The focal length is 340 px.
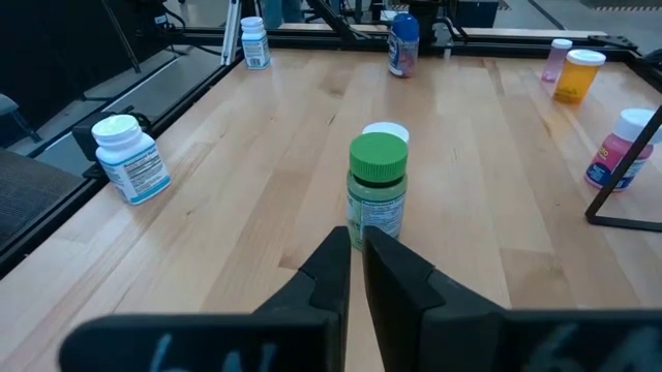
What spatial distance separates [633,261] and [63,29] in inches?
124.26

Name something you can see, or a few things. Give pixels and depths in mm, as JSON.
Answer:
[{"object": "green bottle", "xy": [378, 196], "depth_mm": 251}]

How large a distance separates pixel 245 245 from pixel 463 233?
0.663 feet

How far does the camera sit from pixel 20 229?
32.6 centimetres

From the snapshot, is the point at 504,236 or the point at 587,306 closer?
the point at 587,306

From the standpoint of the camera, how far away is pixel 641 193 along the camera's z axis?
13.35 inches

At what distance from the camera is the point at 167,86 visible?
2677 mm

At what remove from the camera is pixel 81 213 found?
35.0cm

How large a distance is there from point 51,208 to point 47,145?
2.264 m

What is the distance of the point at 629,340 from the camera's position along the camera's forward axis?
3.5 cm

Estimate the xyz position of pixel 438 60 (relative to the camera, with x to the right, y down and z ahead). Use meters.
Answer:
(0.209, -0.238, 0.641)

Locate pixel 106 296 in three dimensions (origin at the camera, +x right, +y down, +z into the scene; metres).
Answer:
(-0.183, 0.092, 0.271)

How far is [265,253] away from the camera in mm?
299

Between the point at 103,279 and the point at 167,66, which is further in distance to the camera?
the point at 167,66

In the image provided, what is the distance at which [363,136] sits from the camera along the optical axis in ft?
0.860

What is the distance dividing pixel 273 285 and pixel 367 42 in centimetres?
56.8

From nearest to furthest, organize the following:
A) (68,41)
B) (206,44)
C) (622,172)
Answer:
(622,172) → (206,44) → (68,41)

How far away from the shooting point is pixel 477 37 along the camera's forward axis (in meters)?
0.681
